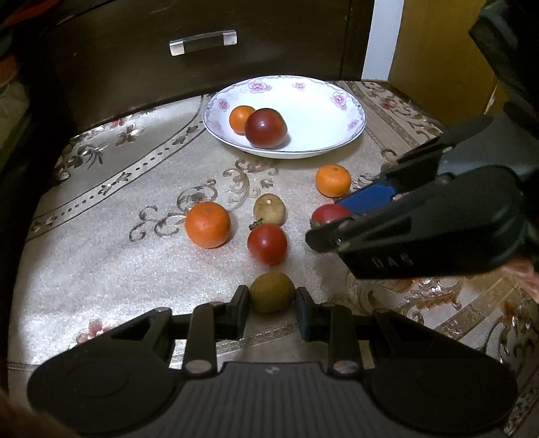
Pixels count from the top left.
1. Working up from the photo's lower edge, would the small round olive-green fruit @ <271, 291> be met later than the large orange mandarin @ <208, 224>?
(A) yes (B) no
B
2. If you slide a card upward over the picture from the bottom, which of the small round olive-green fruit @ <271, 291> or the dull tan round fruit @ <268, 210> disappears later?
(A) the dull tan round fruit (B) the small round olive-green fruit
A
